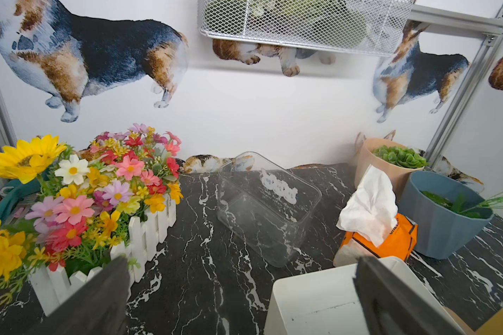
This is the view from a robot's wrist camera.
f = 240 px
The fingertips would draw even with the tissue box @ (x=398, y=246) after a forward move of 0.207 m.
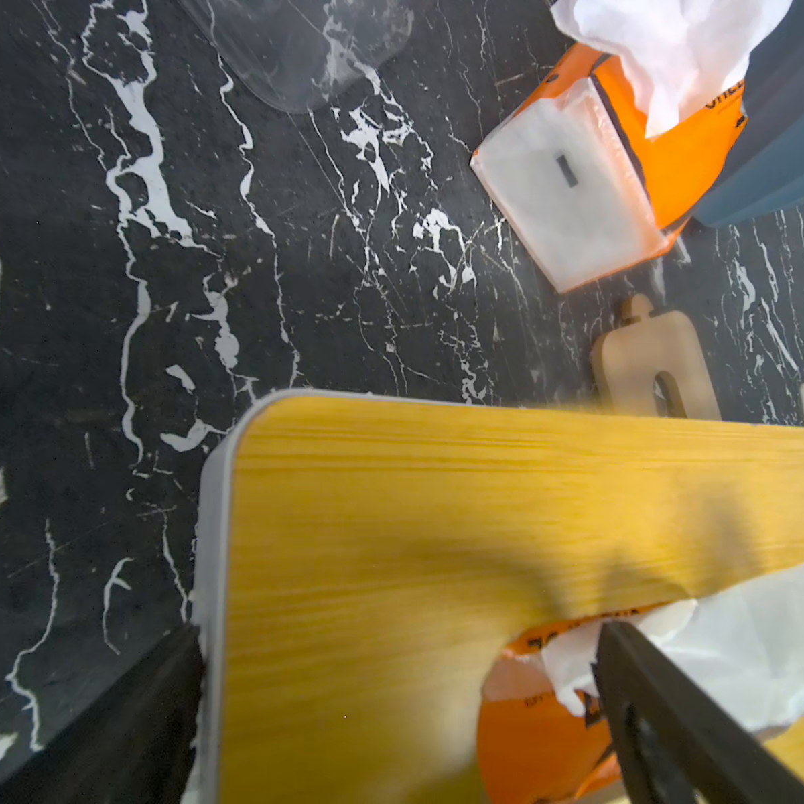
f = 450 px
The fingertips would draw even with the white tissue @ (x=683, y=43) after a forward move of 0.197 m.
